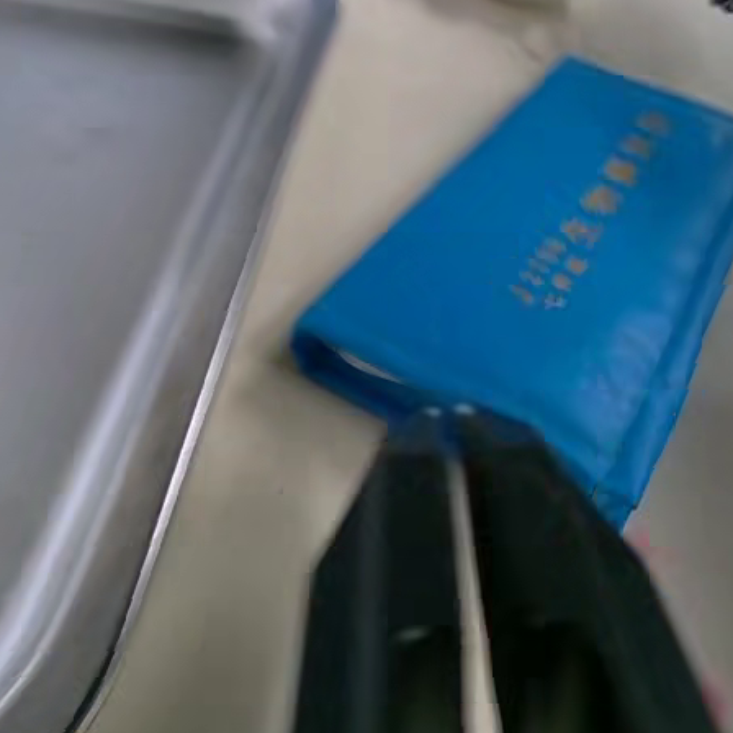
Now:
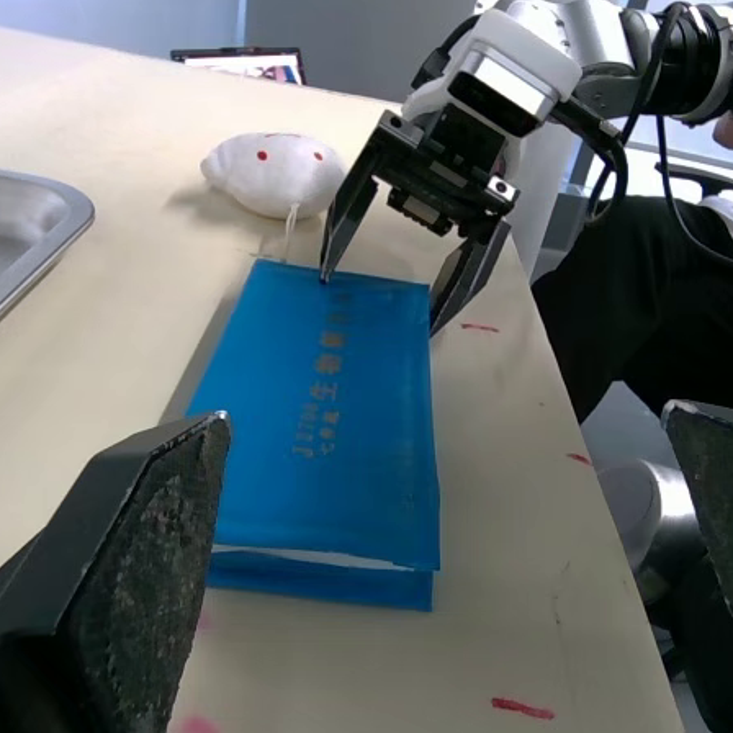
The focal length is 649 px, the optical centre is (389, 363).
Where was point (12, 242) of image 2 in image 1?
[233, 47]
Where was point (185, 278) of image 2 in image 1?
[448, 90]
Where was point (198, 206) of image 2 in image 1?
out of view
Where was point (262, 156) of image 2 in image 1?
out of view
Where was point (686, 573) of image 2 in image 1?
out of view
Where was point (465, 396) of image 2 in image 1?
out of view
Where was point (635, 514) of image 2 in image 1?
out of view
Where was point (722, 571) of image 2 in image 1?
on the gripper
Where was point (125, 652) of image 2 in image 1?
on the gripper
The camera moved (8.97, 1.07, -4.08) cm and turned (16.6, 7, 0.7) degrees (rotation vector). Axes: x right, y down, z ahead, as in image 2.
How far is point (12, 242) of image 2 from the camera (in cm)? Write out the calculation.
Same point in image 1: (233, 47)
Lens distortion: small
Corrected for the turn = (233, 47) rotated by (-16.6, -7, -0.7) degrees = (162, 251)
Parallax in x = 162 - 12 = 150 px
Pixels from centre = 162 - 389 = -227 px
Depth = (focal length * move right - pixels from centre * move ahead) / parallax = (649 * 8.97 - (-227) * (-4.08)) / 150 = (5821.53 - 926.16) / 150 = 4895.37 / 150 = 32.6 cm
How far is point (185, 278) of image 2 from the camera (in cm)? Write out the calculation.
Same point in image 1: (448, 90)
Lens distortion: small
Corrected for the turn = (448, 90) rotated by (-16.6, -7, -0.7) degrees = (365, 293)
Parallax in x = 365 - 185 = 180 px
Pixels from centre = 365 - 389 = -24 px
Depth = (focal length * move right - pixels from centre * move ahead) / parallax = (649 * 8.97 - (-24) * (-4.08)) / 180 = (5821.53 - 97.92) / 180 = 5723.61 / 180 = 31.8 cm
